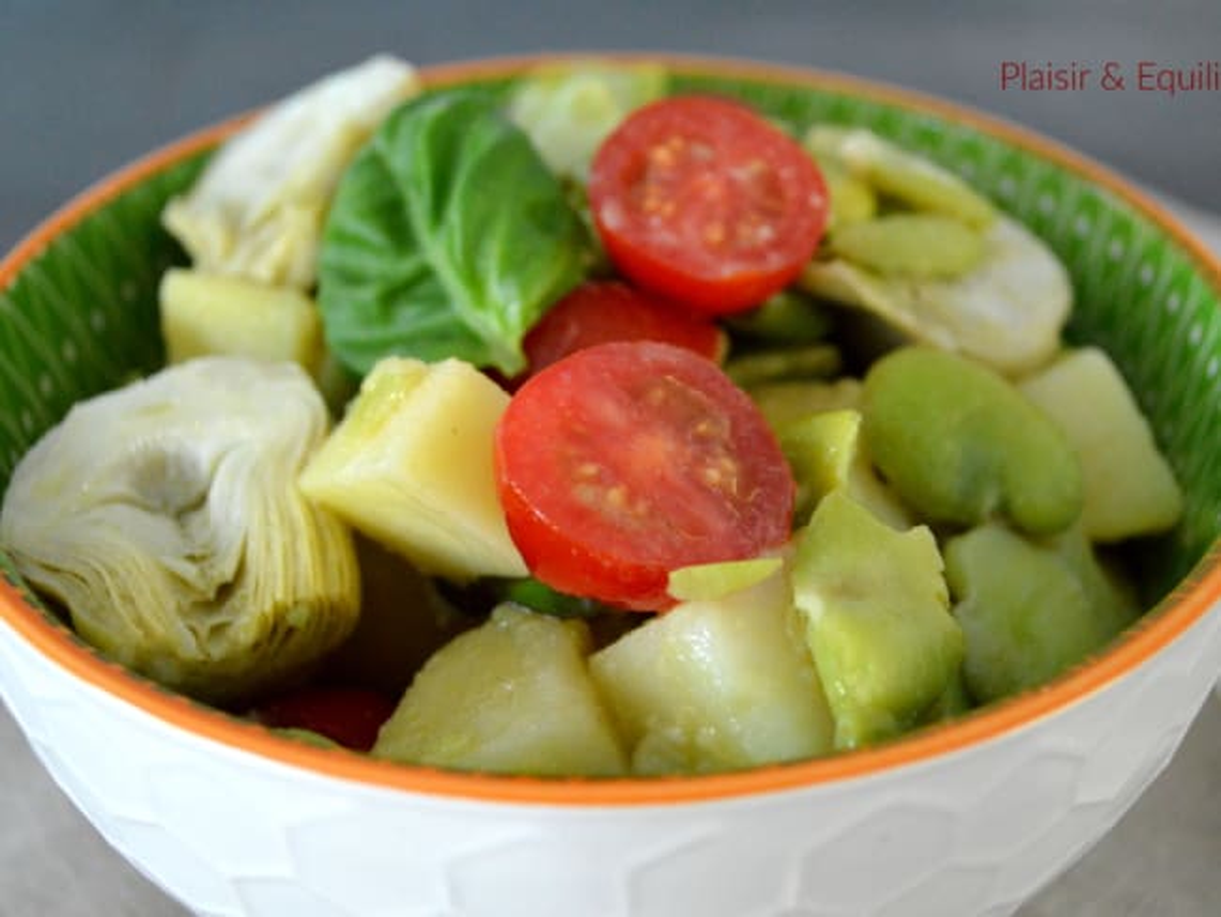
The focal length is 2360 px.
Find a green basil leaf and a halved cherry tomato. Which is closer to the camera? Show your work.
Green basil leaf: pixel (446, 237), depth ~ 24.8 cm
Halved cherry tomato: pixel (635, 470), depth ~ 21.5 cm
Compare the depths: 21.5 < 24.8
Closer: halved cherry tomato
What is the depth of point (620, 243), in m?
0.24
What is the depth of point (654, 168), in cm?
25.2
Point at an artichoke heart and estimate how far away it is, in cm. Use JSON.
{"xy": [968, 301], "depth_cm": 26.5}
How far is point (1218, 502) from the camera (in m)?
0.24
